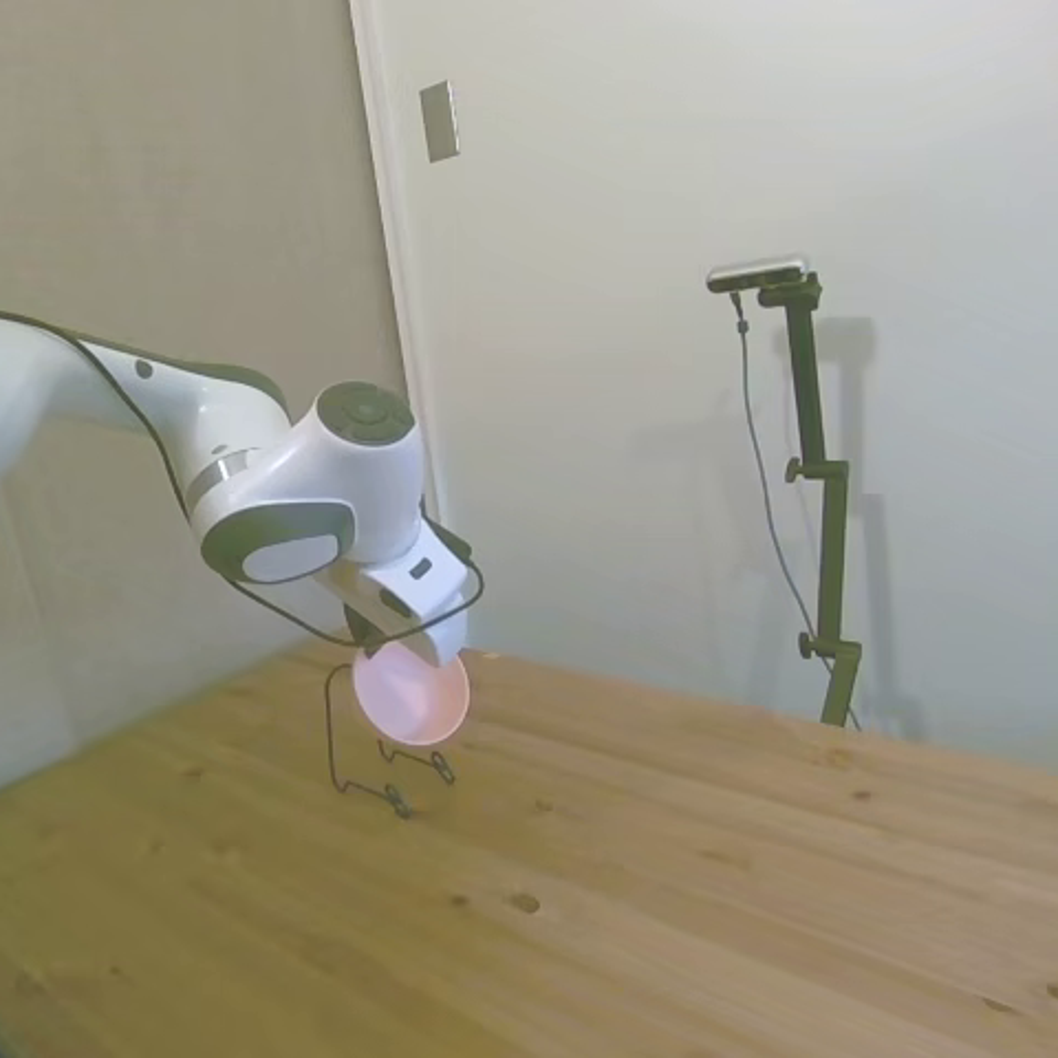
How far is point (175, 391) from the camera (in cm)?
63.5
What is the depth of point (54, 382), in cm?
53.0
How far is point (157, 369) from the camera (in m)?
0.62
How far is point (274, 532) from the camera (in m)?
0.60
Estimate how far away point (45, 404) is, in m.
0.51
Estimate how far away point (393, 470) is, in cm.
61.9
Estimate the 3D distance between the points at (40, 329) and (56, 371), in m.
0.04
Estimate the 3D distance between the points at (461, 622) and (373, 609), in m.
0.09
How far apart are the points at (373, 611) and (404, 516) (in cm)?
14.8
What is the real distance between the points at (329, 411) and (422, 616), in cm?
18.8
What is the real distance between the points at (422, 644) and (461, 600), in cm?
5.6
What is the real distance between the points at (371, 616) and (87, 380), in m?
0.32
